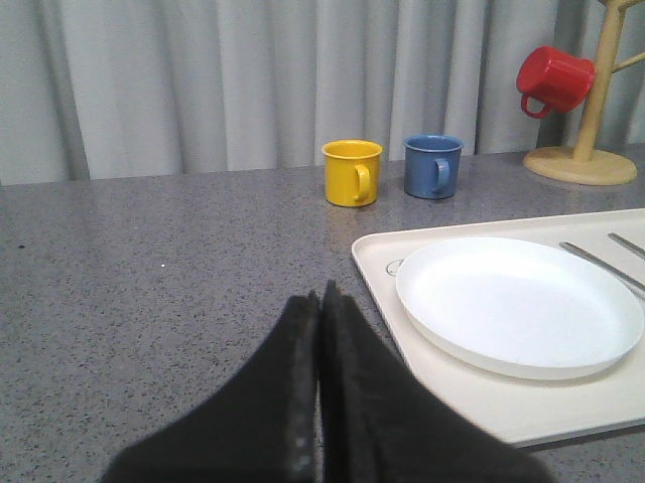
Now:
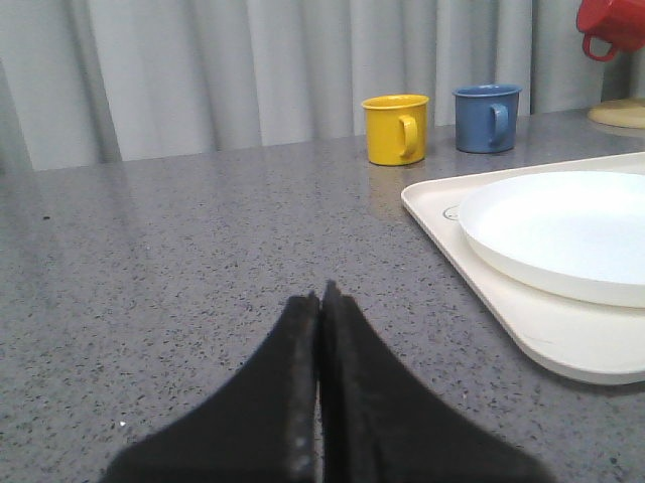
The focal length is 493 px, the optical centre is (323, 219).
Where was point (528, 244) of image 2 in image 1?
[451, 307]
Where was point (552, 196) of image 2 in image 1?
[477, 258]
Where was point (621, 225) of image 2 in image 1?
[527, 292]
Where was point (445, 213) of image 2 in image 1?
[388, 268]
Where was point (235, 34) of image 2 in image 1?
[206, 66]
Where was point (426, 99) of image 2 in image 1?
[380, 149]
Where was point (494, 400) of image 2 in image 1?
hidden
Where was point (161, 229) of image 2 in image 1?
[134, 269]
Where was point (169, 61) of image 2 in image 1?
[142, 89]
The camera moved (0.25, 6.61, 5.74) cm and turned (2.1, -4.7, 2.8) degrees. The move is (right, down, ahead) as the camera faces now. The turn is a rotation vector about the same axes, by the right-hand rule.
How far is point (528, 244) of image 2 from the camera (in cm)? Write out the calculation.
In image 1: (451, 307)
Lens distortion: small
With the camera's turn undone = (451, 307) rotated by (-2.1, 4.7, -2.8) degrees = (501, 321)
Disparity in y = 321 - 244 = 77 px
Pixels from centre = 321 - 219 = 102 px
Depth = (focal length * move down - pixels from centre * move ahead) / disparity = (493 * 6.61 - 102 * 5.74) / 77 = (3258.73 - 585.48) / 77 = 2673.25 / 77 = 34.7 cm
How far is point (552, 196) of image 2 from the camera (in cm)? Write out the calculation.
In image 1: (477, 258)
Lens distortion: small
With the camera's turn undone = (477, 258) rotated by (-2.1, 4.7, -2.8) degrees = (526, 269)
Disparity in y = 269 - 196 = 73 px
Pixels from centre = 269 - 219 = 50 px
Depth = (focal length * move down - pixels from centre * move ahead) / disparity = (493 * 6.61 - 50 * 5.74) / 73 = (3258.73 - 287) / 73 = 2971.73 / 73 = 40.7 cm
